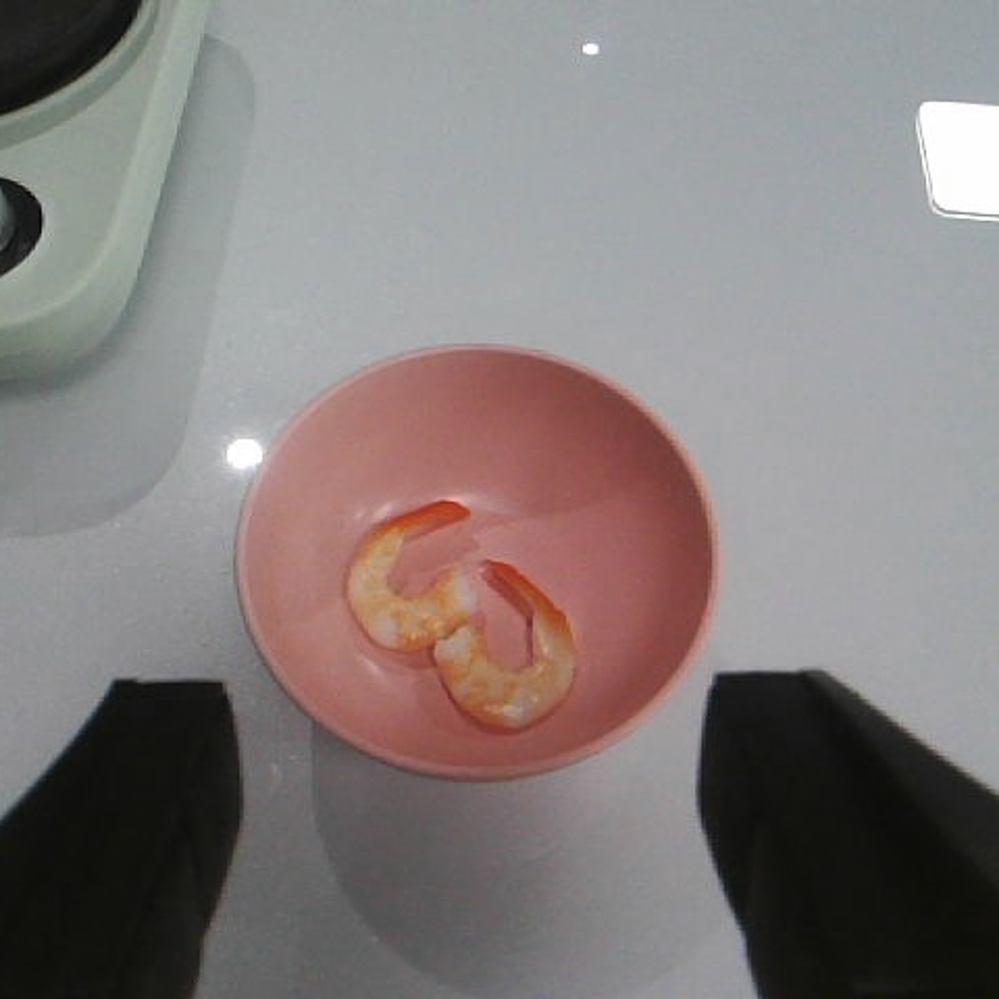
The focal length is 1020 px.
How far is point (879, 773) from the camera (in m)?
0.089
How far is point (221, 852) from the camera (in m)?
0.106
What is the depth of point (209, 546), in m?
0.354
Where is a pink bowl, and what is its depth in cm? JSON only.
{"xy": [585, 498], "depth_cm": 33.4}
